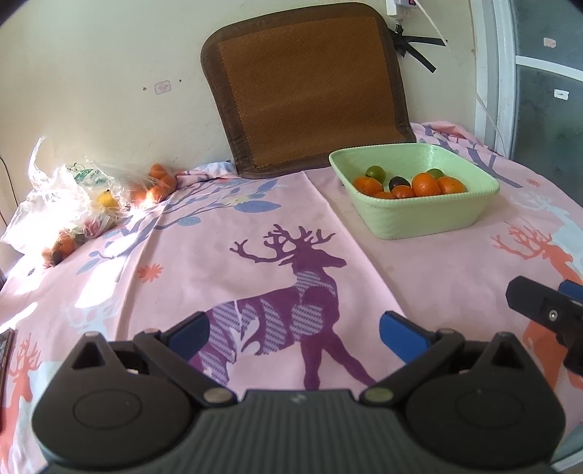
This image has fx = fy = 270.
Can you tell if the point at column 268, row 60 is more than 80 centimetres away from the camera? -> no
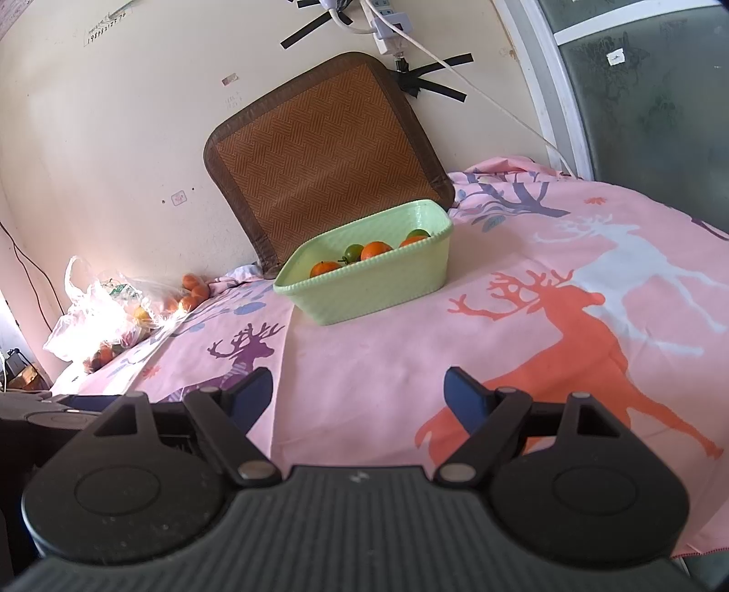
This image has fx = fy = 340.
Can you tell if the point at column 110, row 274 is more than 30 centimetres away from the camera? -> yes
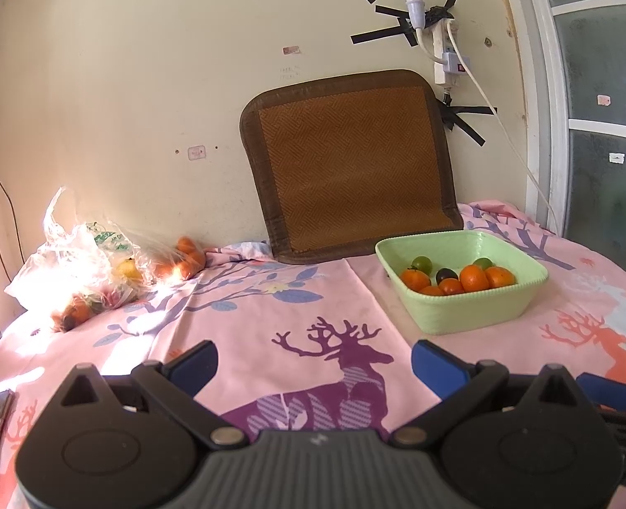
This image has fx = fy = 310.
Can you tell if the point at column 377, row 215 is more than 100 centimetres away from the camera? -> no
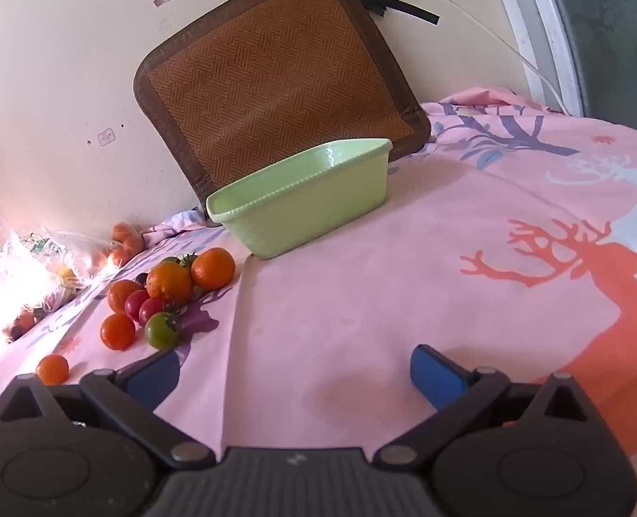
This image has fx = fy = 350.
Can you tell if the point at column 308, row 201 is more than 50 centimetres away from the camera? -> no
